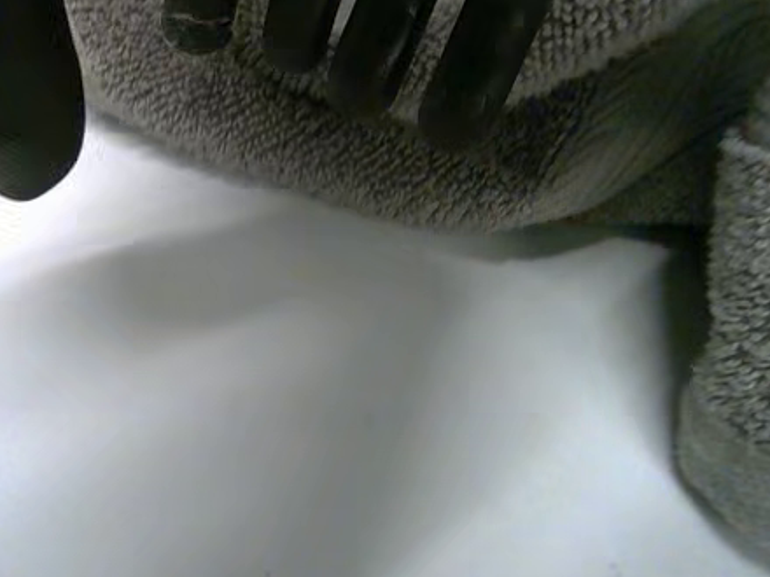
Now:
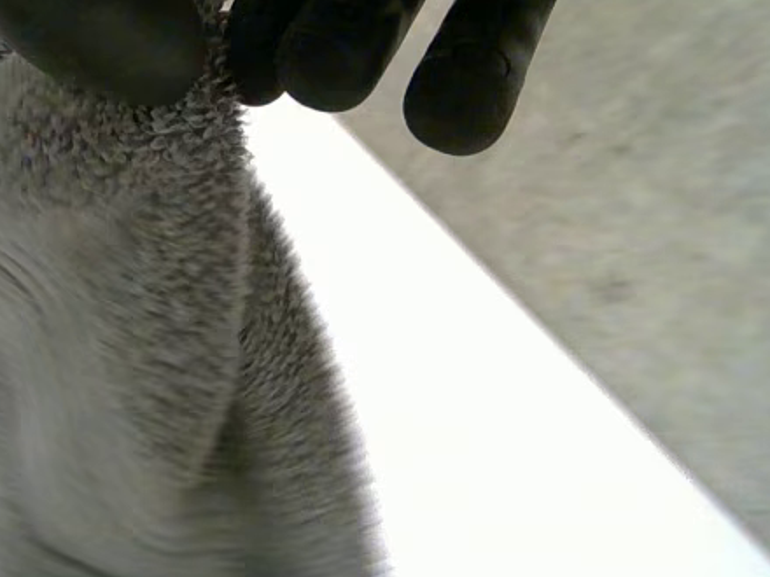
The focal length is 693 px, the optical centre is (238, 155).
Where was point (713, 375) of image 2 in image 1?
out of view
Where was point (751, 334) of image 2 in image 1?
out of view
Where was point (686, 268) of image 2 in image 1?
out of view
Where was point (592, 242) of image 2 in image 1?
out of view
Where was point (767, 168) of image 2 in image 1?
out of view
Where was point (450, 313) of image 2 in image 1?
out of view
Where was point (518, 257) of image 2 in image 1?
out of view
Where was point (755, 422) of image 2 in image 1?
out of view
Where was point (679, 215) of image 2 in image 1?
out of view
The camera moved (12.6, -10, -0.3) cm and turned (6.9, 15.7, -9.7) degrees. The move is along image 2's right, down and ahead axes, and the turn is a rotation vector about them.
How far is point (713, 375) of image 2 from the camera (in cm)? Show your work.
Match in image 1: out of view, so can't triangulate
Depth ≈ 55.5 cm
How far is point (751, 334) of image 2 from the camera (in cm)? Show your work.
Match in image 1: out of view, so can't triangulate
Depth ≈ 53.7 cm
